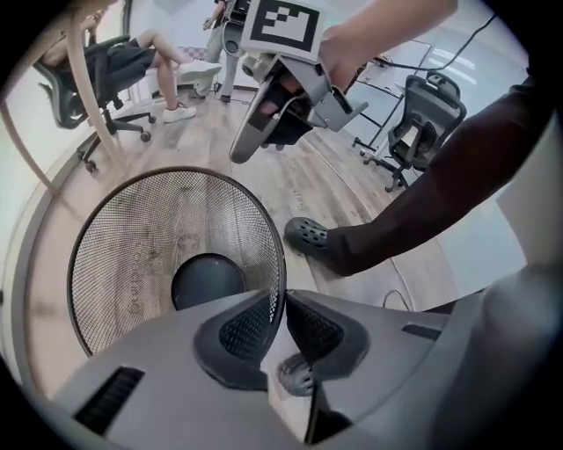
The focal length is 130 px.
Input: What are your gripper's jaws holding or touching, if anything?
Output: The rim of the mesh bin
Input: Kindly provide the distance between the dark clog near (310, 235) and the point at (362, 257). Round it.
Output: The distance is about 0.16 meters.
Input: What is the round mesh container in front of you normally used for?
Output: Holding rubbish
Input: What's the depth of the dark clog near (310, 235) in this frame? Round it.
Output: Close to 0.39 meters.
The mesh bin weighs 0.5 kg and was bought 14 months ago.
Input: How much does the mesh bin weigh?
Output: 0.5 kg
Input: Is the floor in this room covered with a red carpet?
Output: No, the floor is pale, wood-look planks.
